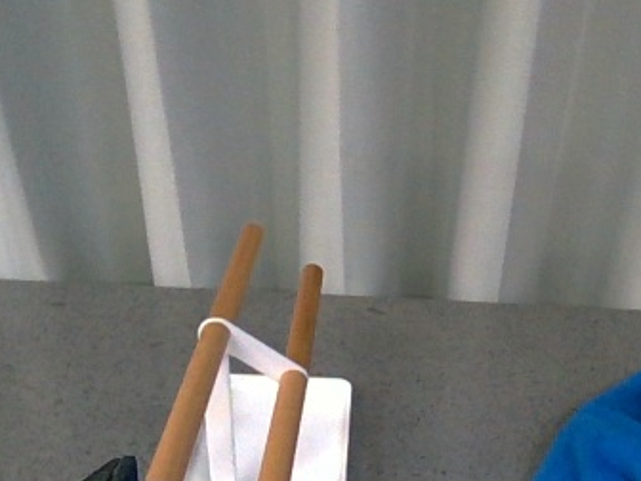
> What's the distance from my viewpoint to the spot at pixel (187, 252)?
~70.0 cm
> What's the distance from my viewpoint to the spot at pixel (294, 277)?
~74.0 cm
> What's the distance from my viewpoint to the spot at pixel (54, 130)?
~68.8 cm
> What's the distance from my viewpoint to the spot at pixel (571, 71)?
~61.5 cm
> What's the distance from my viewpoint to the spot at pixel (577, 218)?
~68.8 cm
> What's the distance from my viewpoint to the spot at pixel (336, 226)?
~68.1 cm
